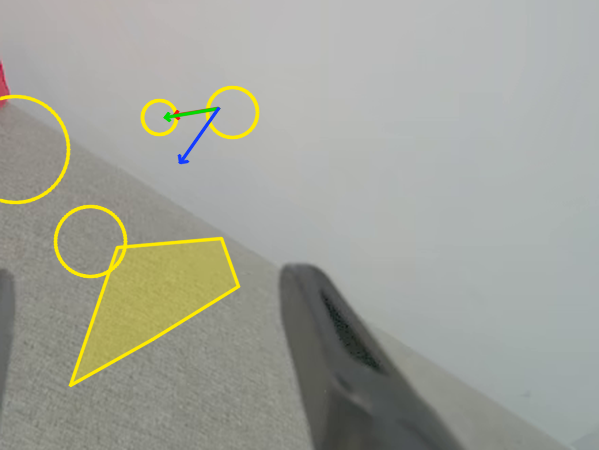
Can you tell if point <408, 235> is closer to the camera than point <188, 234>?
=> No.
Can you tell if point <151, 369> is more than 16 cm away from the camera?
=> Yes.
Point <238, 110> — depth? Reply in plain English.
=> Looking through the camera, point <238, 110> is about 60.3 cm away.
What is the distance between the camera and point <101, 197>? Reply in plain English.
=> The distance from the camera to point <101, 197> is 39.7 cm.
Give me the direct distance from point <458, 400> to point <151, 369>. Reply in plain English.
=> distance from point <458, 400> to point <151, 369> is roughly 27.5 cm
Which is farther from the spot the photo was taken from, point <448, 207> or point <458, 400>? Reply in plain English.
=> From the camera's viewpoint, the farther of point <448, 207> and point <458, 400> is point <448, 207>.
